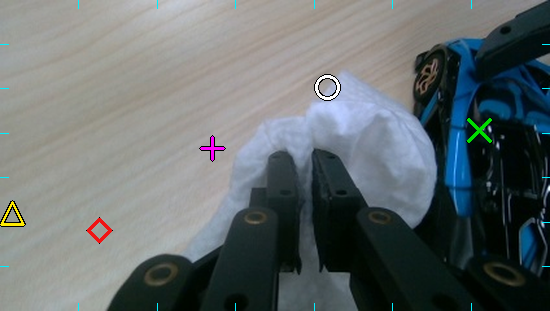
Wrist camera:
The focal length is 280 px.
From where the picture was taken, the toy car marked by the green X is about 106 mm away.
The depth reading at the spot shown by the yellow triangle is 100 mm.
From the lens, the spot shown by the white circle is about 135 mm away.
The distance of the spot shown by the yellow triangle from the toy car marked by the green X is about 174 mm.
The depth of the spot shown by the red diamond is 102 mm.
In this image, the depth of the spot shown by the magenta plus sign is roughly 118 mm.
